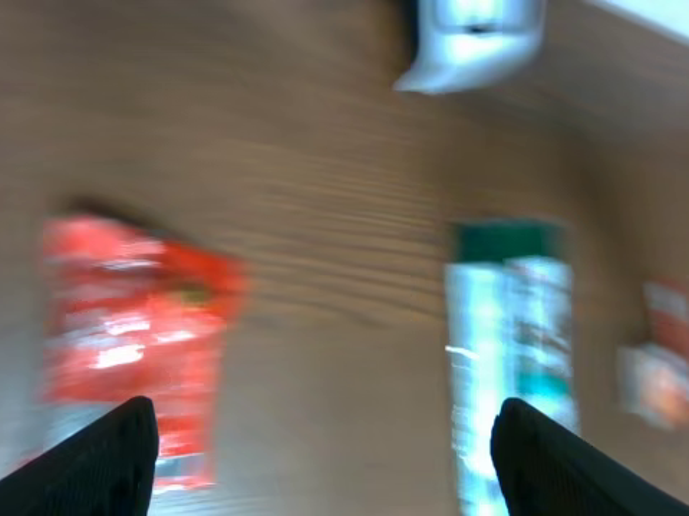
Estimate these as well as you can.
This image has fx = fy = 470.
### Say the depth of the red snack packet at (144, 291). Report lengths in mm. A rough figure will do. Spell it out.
Two hundred seventy-seven millimetres

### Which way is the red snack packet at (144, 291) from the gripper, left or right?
Left

